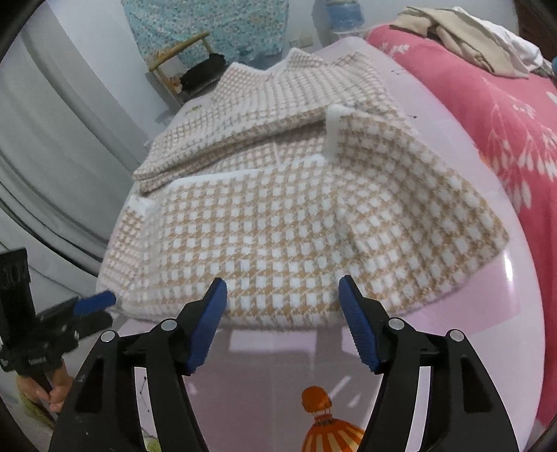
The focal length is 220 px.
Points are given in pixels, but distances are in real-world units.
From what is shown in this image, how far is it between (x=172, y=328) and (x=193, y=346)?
1.1 centimetres

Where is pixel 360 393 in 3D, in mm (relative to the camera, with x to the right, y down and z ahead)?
(53, 109, 105)

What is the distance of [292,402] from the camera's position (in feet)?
0.394

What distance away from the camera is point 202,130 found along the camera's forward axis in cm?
32.8

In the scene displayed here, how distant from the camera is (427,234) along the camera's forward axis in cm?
11.4

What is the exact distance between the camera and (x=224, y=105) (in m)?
0.331

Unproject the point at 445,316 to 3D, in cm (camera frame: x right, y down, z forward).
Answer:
(10.5, 5.7, 10.0)

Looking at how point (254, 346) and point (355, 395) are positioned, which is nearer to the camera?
point (355, 395)

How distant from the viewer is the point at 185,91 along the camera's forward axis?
1046 millimetres

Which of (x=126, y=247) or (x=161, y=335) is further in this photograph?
(x=126, y=247)

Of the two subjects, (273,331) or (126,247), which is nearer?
(273,331)

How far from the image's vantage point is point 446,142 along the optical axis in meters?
0.155

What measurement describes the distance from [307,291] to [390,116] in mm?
173

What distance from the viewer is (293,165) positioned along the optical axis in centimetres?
19.5

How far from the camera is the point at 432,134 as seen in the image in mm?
166

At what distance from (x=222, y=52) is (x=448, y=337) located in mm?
1850

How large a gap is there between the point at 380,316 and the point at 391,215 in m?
0.084
